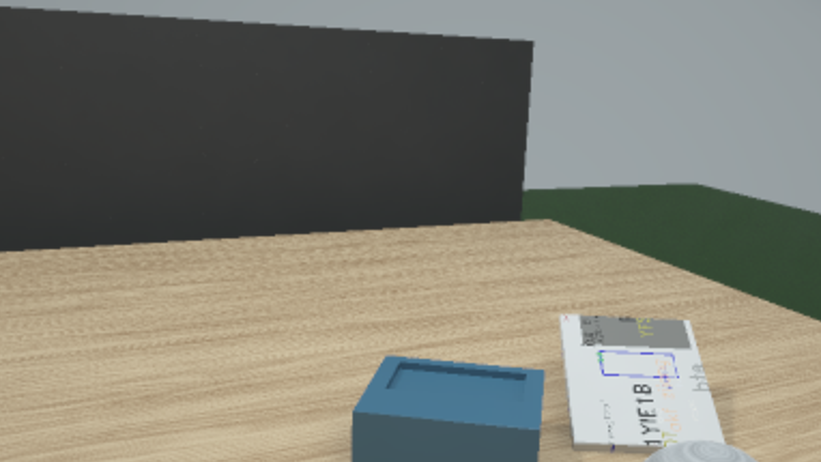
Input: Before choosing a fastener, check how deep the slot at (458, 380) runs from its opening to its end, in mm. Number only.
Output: 4
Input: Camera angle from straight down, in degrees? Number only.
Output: 77
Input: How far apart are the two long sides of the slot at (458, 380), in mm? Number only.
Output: 33
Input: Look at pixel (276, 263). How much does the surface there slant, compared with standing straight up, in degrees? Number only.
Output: 90
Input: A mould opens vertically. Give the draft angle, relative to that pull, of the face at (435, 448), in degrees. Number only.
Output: 0
